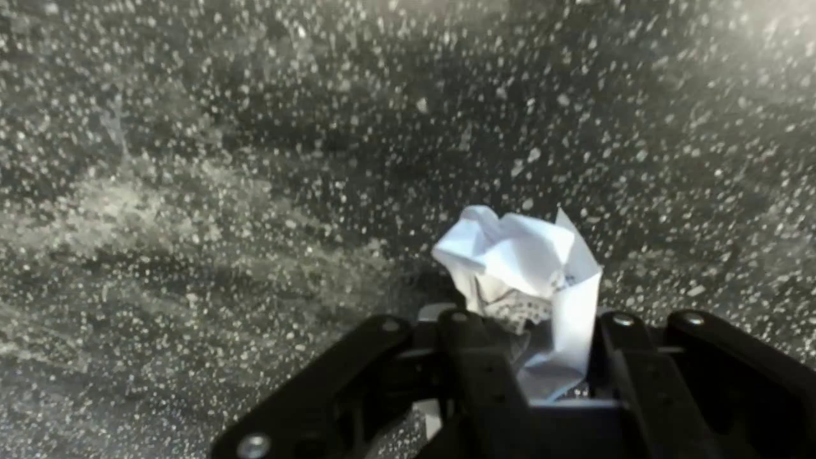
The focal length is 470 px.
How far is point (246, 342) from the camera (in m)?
0.20
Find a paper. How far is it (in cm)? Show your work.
Position in the image: (517, 259)
Edges: (490, 317), (590, 250)
Apparent size = sqrt((590 - 490)^2 + (317 - 250)^2) = 120 px
Actual size ≈ 3.4 cm
Depth = focal length * actual size / apparent size = 470 * 3.4 / 120 = 13.3 cm
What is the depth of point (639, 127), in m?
0.14
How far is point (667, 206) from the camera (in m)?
0.15
